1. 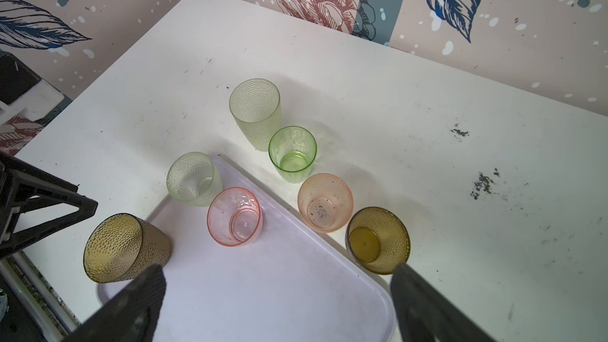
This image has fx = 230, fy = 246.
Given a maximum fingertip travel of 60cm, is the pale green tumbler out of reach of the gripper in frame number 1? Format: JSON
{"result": false}

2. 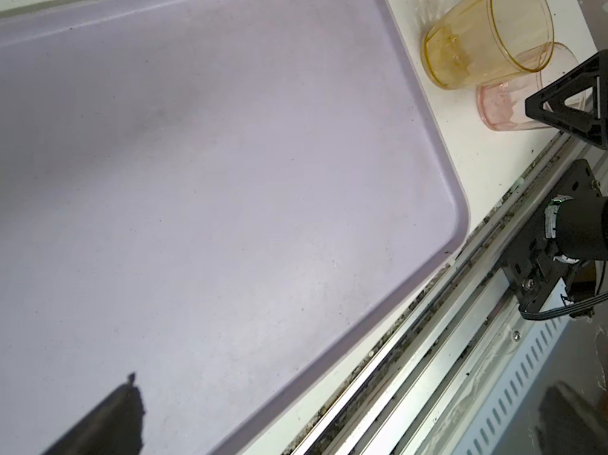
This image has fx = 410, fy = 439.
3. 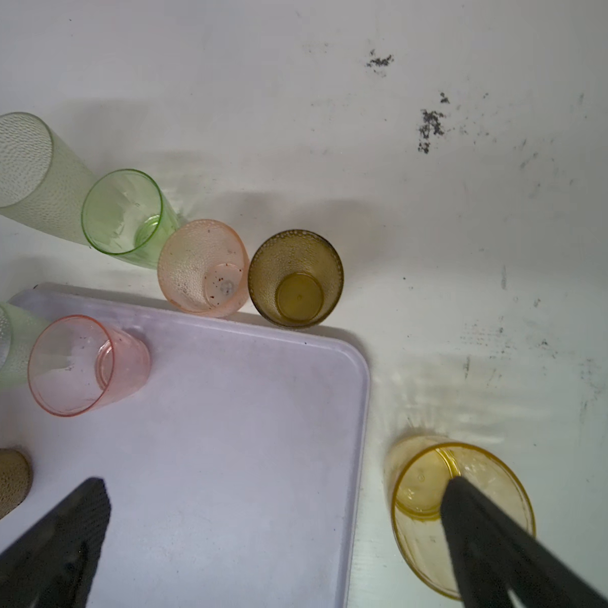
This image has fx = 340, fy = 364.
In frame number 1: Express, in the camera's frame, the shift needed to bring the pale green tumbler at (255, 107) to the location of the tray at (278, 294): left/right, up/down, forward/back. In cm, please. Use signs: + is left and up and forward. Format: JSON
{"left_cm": -3.9, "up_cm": -26.2, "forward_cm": -6.6}

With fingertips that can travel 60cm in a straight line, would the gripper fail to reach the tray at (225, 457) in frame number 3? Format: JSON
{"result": false}

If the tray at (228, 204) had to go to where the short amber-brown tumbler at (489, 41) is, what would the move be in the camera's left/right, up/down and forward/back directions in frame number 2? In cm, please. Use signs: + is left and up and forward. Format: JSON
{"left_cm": -19.4, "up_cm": 11.7, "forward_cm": 4.2}

